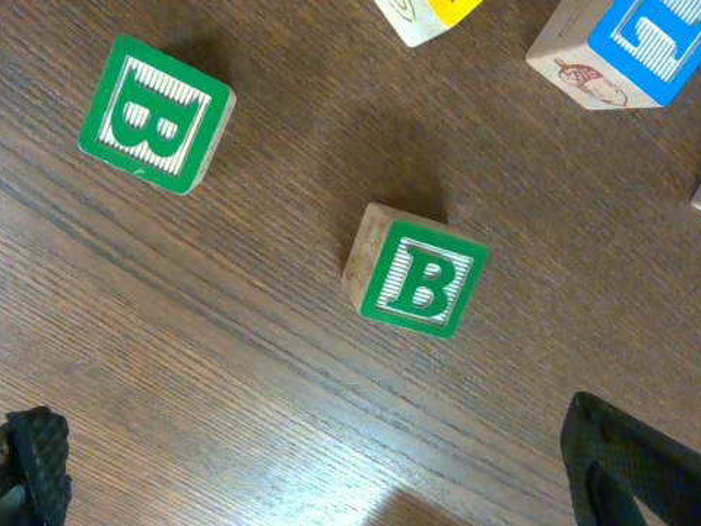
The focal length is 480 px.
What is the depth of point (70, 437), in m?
0.091
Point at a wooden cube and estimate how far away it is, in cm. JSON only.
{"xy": [418, 21], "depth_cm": 12.9}
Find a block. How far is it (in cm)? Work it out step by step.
Position in the image: (161, 104)
Endpoints: (97, 90), (217, 145)
Apparent size = √((217 − 97)² + (145 − 90)²) = 132 px
True size ≈ 3.1 cm
Distance from the camera = focal length × true size / apparent size = 480 × 3.1 / 132 = 11.3 cm
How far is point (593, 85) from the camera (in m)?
0.137
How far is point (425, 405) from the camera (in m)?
0.182
